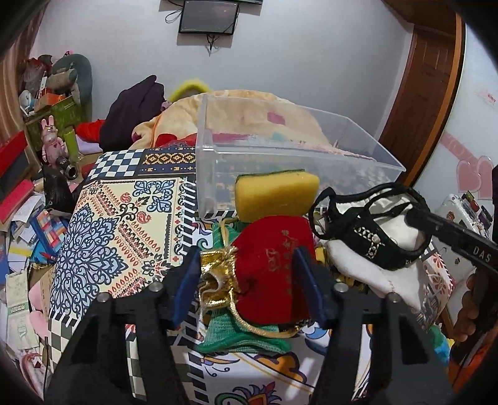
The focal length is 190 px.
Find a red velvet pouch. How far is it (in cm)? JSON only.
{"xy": [274, 268], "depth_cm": 10.3}
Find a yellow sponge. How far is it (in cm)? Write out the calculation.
Location: (277, 195)
Opposite edges: (234, 200), (317, 192)
Size in pixels = √((317 - 234)² + (200 - 192)²) = 83 px
Real size ≈ 6.6 cm
Depth = focal length × real size / size in pixels = 190 × 6.6 / 83 = 15.1 cm
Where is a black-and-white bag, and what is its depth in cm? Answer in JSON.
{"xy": [373, 237], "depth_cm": 13.0}
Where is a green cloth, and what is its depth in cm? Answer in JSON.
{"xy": [243, 336], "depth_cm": 9.1}
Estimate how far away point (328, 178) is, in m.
0.18
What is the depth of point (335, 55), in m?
1.22
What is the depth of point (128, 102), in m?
0.61
